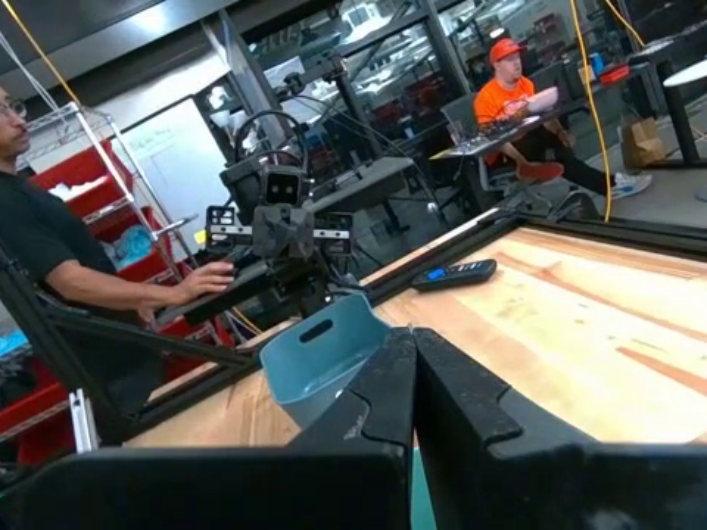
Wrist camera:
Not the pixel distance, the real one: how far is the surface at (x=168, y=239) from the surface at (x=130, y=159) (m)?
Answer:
Approximately 0.591 m.
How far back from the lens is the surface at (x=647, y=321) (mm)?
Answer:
Approximately 408 mm.
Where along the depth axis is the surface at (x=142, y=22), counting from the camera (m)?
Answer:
Approximately 3.077 m.
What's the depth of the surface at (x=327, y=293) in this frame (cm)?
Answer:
Approximately 76.8 cm.
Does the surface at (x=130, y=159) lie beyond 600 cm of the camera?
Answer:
No.
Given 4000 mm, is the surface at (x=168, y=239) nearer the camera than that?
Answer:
Yes.
